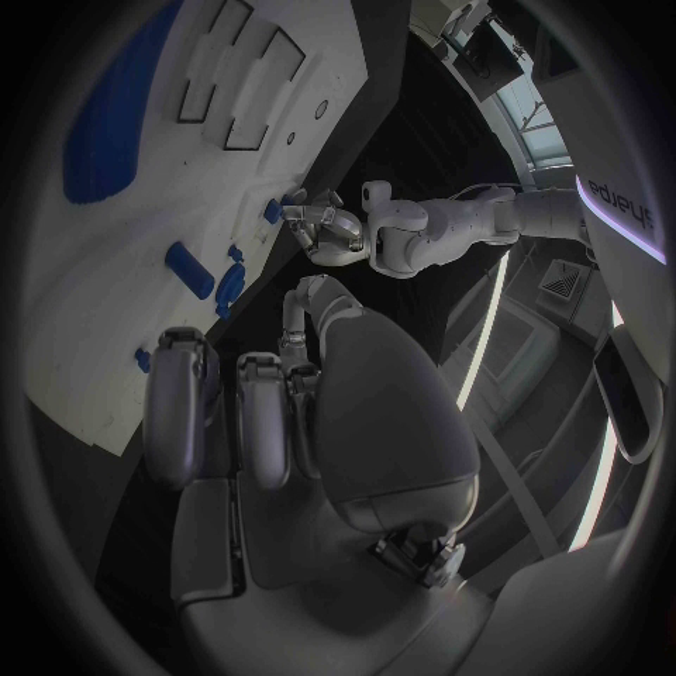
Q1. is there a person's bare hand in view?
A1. No, only robot hands.

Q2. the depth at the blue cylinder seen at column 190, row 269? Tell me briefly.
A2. I'd say 10.4 cm.

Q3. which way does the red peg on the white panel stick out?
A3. There's no red peg on the panel; the pegs are blue.

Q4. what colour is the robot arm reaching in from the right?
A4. The arm is light grey.

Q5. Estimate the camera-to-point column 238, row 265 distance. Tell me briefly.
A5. The depth is 25.5 cm.

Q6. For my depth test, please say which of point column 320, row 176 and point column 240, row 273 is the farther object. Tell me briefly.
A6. Point column 320, row 176.

